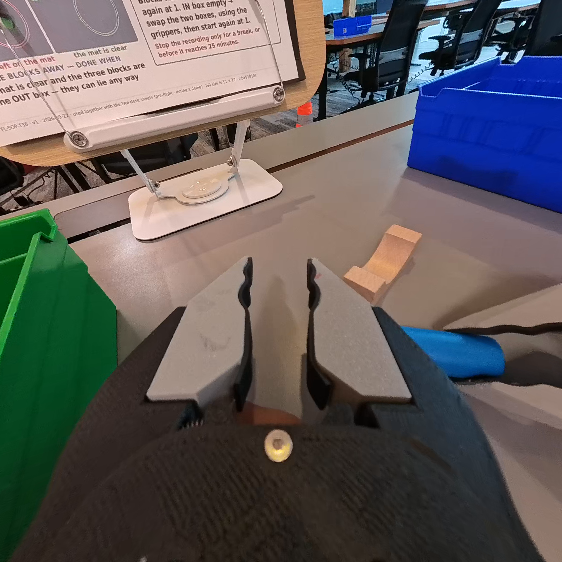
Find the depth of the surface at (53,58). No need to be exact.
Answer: 19 cm
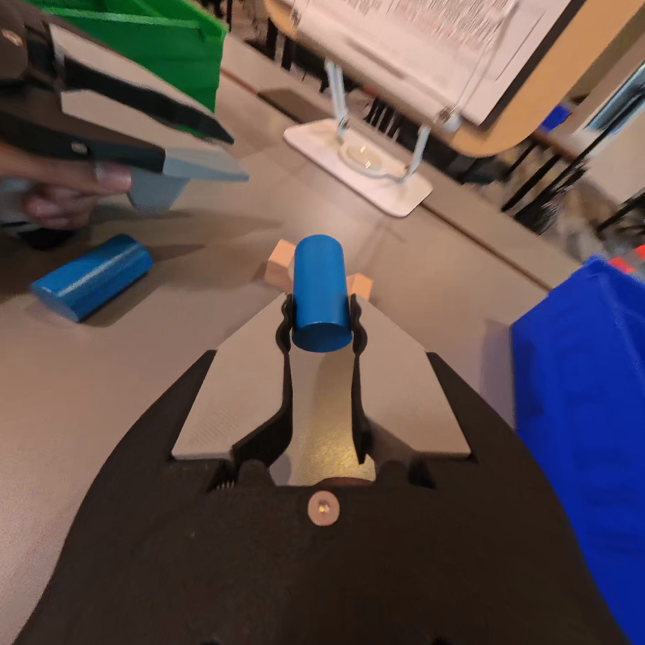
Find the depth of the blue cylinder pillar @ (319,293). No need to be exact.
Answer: 13 cm
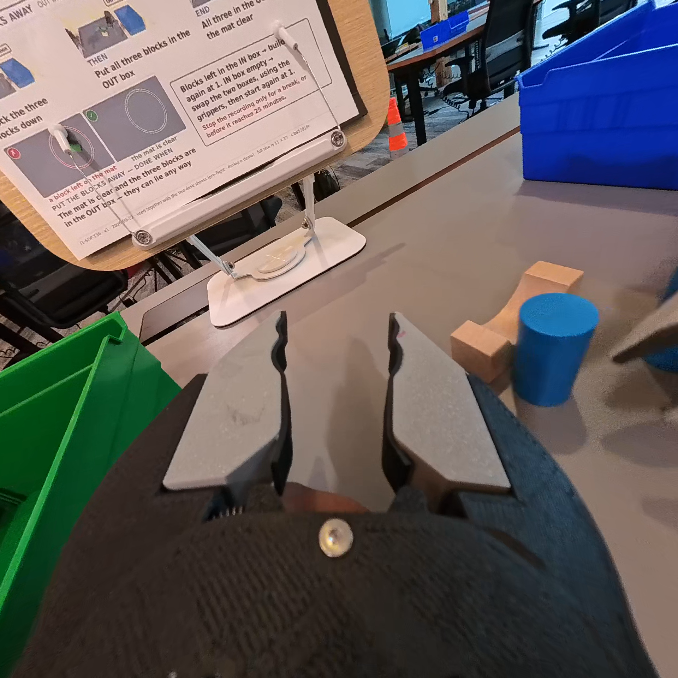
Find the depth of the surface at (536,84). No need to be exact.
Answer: 27 cm
